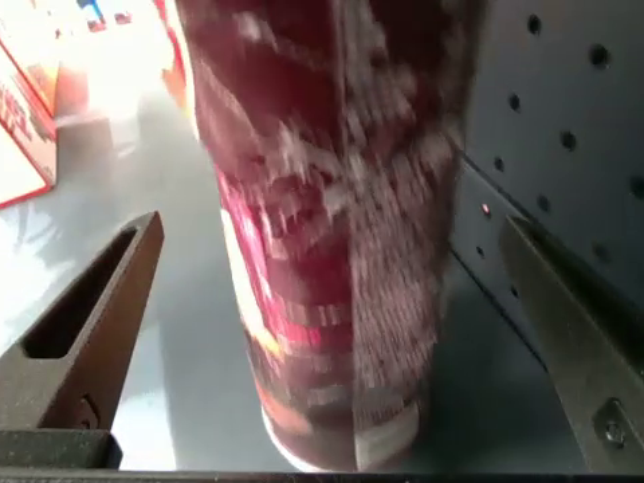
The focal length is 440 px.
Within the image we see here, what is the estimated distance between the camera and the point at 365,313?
0.317 feet

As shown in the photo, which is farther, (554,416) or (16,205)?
(16,205)

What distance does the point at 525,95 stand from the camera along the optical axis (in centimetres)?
14.2

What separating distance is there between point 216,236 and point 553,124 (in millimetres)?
202

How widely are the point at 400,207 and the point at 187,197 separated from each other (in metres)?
0.253

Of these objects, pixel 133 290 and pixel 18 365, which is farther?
pixel 133 290

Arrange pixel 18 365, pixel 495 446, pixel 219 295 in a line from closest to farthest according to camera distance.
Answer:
pixel 18 365, pixel 495 446, pixel 219 295

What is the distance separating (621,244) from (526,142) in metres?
0.045

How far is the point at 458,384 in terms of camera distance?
0.636ft

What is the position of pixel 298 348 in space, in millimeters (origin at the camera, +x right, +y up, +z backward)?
(-6, -26, -105)

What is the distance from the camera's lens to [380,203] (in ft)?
0.264

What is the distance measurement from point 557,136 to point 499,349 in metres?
0.101

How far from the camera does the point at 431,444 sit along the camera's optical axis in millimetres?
179

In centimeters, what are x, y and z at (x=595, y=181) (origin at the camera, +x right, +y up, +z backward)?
(7.5, 1.7, -12.4)

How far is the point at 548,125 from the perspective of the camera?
13.6 cm

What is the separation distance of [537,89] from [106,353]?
13.9 cm

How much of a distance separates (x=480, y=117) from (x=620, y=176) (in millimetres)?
64

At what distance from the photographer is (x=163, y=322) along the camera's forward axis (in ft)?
0.775

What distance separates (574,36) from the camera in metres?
0.119

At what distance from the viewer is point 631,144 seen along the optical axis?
111 millimetres

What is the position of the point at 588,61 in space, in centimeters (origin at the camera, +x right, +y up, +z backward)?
(6.9, 4.7, -11.6)

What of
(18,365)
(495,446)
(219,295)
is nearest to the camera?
(18,365)

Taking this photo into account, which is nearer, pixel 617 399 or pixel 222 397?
pixel 617 399
